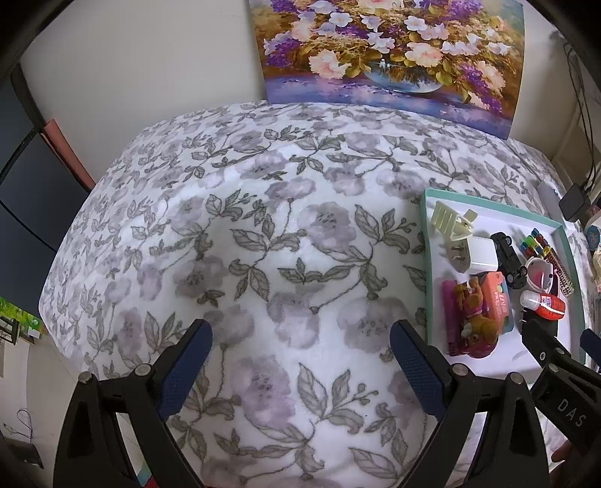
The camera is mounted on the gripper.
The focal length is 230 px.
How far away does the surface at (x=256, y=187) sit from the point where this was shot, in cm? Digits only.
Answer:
32
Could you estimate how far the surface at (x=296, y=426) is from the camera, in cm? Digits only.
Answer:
17
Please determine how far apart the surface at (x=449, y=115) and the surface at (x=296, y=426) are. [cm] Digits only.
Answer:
60
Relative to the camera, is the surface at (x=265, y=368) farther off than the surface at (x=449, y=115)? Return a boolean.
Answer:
false
